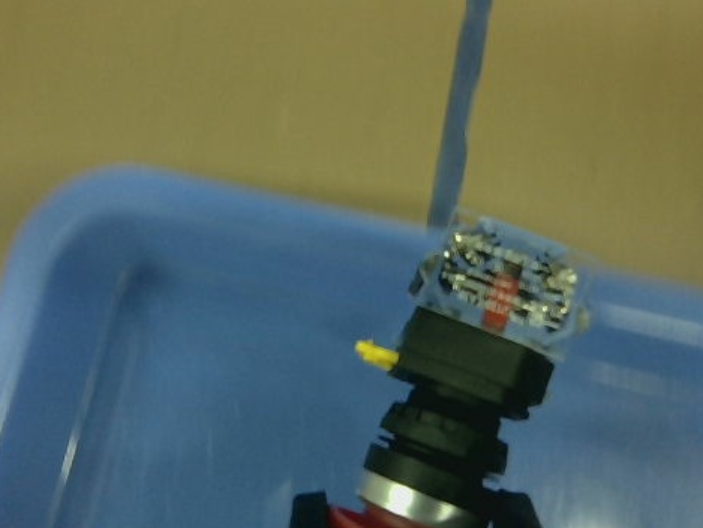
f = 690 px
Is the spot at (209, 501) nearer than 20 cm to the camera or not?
Nope
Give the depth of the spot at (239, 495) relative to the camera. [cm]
24.6 cm
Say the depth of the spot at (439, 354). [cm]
14.9 cm
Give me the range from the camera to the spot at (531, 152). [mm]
290 mm
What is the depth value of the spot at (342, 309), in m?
0.264 m
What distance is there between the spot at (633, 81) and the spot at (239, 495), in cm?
23.3 cm
